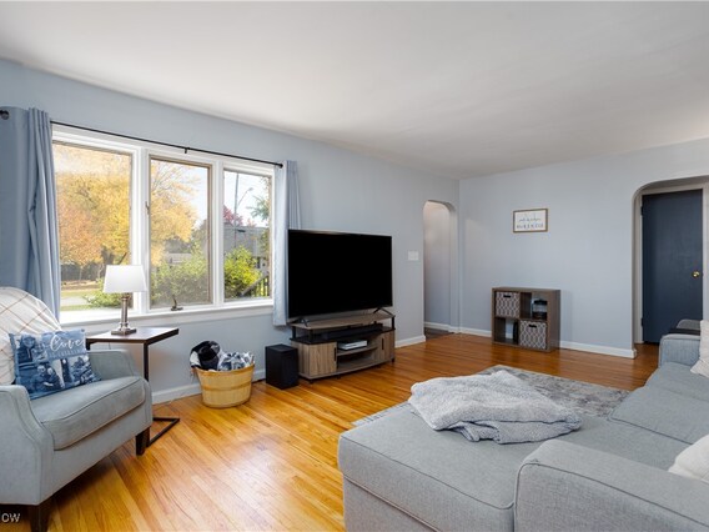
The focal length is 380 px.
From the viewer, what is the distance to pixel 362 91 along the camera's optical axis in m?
2.98

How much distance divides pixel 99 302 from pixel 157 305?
0.43 meters

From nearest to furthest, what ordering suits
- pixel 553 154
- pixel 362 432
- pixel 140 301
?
pixel 362 432 < pixel 140 301 < pixel 553 154

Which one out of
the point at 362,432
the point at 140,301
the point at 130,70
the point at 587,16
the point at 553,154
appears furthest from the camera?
the point at 553,154

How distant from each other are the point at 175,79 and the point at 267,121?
1.01 m

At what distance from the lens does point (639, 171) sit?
15.1 feet

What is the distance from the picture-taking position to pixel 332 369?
3787mm

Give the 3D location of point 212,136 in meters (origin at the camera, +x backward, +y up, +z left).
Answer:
(-3.50, 1.18, 1.30)

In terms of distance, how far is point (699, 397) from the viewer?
2033 mm

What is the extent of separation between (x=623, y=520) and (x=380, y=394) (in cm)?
265

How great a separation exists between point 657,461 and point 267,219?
3.53 metres

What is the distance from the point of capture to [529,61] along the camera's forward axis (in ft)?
8.31

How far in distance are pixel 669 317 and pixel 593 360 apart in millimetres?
1740

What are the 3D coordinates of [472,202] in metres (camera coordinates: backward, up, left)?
(-6.19, 1.02, -1.90)

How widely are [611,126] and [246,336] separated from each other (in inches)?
162

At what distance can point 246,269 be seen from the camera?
3880mm

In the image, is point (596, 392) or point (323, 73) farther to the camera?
point (596, 392)

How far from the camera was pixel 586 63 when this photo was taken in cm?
256

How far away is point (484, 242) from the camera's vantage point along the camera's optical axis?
6056mm

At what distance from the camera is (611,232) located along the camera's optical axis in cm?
481

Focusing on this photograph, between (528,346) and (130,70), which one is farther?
(528,346)

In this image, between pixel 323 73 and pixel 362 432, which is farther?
pixel 323 73

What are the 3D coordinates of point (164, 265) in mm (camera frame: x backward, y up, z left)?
(-3327, 4, 1665)
